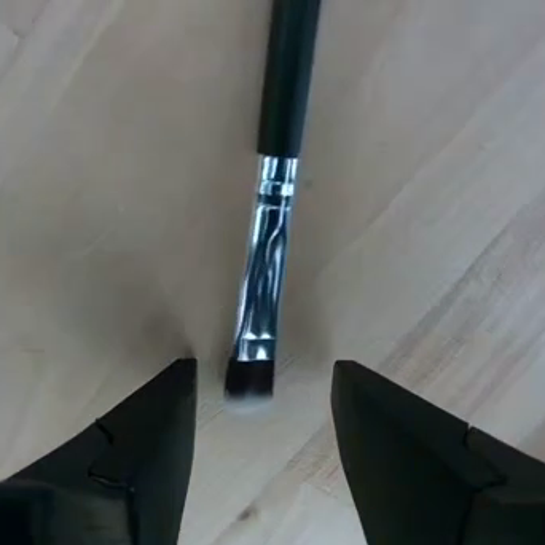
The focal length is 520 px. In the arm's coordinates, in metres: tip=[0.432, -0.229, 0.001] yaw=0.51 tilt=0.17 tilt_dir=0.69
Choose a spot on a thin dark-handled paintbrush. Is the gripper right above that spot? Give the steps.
Thin dark-handled paintbrush: pixel (260, 273)
Going straight down, the gripper lands at: (262, 381)
Gap right in the picture: about -0.001 m
Gap up in the picture: about 0.025 m
Picture right, in the arm's axes = (cos(yaw), sin(yaw)) = (cos(0.51), sin(0.51)) = (0.873, 0.488)
Picture up, in the arm's axes = (-sin(yaw), cos(yaw)) = (-0.488, 0.873)
Move = gap right * picture right + gap up * picture up = -0.001 * (0.873, 0.488) + 0.025 * (-0.488, 0.873) = (-0.013, 0.021) m
Goal = tip + move = (0.432, -0.229) + (-0.013, 0.021) = (0.419, -0.208) m
Length of the move = sqrt((-0.013)^2 + 0.021^2) = 0.025 m
Lined up (within 0.02 m)? 0.025 >= 0.02, so no
